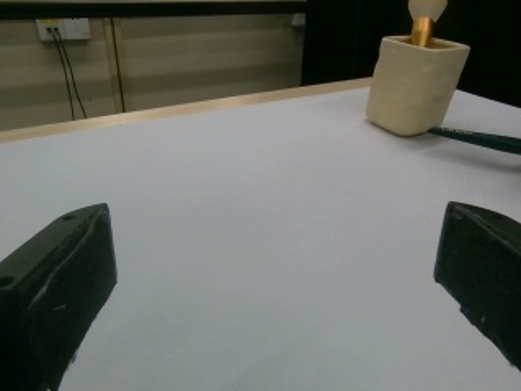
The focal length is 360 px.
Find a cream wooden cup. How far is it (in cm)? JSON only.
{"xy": [417, 72], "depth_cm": 41.0}
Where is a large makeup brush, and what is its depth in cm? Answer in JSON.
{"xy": [425, 18], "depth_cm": 44.3}
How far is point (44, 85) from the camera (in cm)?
134.0
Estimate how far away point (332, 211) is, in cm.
31.4
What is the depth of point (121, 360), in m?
0.19
